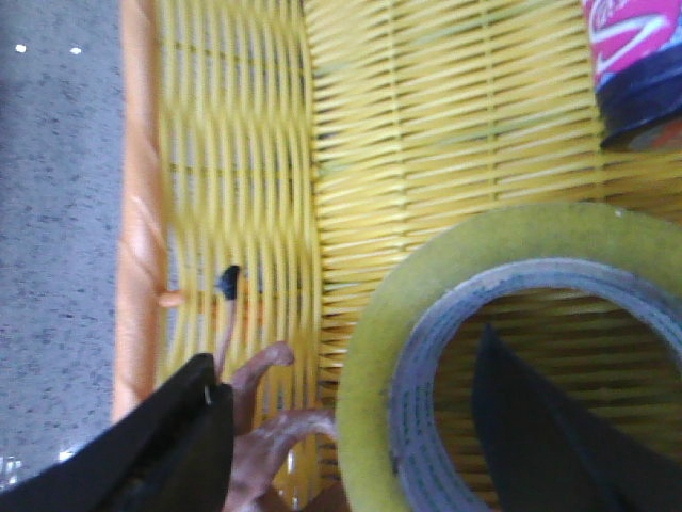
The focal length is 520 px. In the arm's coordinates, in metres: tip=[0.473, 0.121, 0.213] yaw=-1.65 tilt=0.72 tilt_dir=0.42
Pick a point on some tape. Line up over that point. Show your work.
Tape: at (373, 352)
Going straight down, the gripper lands at: (391, 385)
Gap right in the image ≈ -0.005 m
Gap up in the image ≈ 0.009 m
Image right, in the arm's axes = (cos(yaw), sin(yaw)) = (cos(-1.65), sin(-1.65)) = (-0.079, -0.997)
Image up, in the arm's axes = (-sin(yaw), cos(yaw)) = (0.997, -0.079)
Move = gap right * image right + gap up * image up = -0.005 * (-0.079, -0.997) + 0.009 * (0.997, -0.079) = (0.009, 0.004) m
Target = tip + move = (0.473, 0.121) + (0.009, 0.004) = (0.482, 0.125) m
Length of the move = sqrt(0.009^2 + 0.004^2) = 0.010 m
Lined up already (within 0.02 m)? 0.010 < 0.02, so yes
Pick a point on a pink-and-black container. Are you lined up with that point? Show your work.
Pink-and-black container: at (639, 64)
Going straight down, the gripper lands at: (391, 385)
Gap right in the image ≈ 0.071 m
Gap up in the image ≈ 0.082 m
Image right, in the arm's axes = (cos(yaw), sin(yaw)) = (cos(-1.65), sin(-1.65)) = (-0.079, -0.997)
Image up, in the arm's axes = (-sin(yaw), cos(yaw)) = (0.997, -0.079)
Move = gap right * image right + gap up * image up = 0.071 * (-0.079, -0.997) + 0.082 * (0.997, -0.079) = (0.076, -0.077) m
Target = tip + move = (0.473, 0.121) + (0.076, -0.077) = (0.549, 0.044) m
Length of the move = sqrt(0.076^2 + (-0.077)^2) = 0.108 m
Lined up (within 0.02 m)? 0.108 >= 0.02, so no
